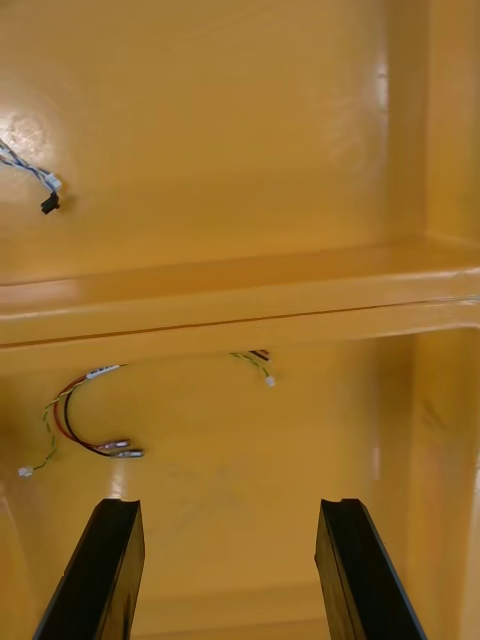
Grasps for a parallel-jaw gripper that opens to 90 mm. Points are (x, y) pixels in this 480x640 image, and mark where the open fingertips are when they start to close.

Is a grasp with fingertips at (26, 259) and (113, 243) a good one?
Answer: No

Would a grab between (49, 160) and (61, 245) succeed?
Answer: No

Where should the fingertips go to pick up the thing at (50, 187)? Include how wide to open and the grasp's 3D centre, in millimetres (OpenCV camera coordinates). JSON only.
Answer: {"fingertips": [[7, 212], [105, 191]], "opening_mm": 60, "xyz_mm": [-102, -68, 228]}

